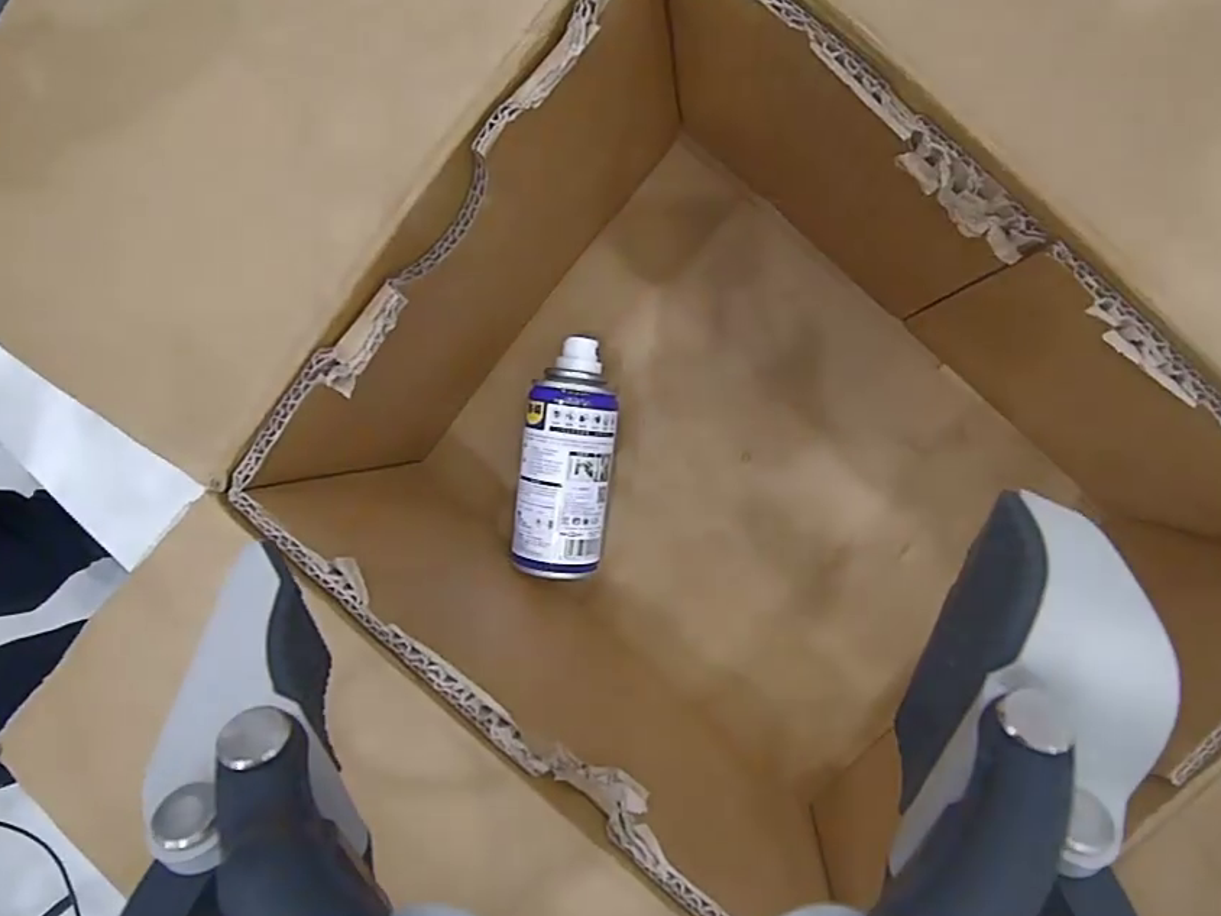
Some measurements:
Before I do anything, I need to know how wide the spray can at (560,460) is. I need it in centimetres.
4.5
Quick one: depth of the box at (567,226) (centimetres)?
31.8
How far does the spray can at (560,460) lie from the point of view of this shot (centimetres)?
32.8
how long the spray can at (560,460) is (centimetres)?
11.6
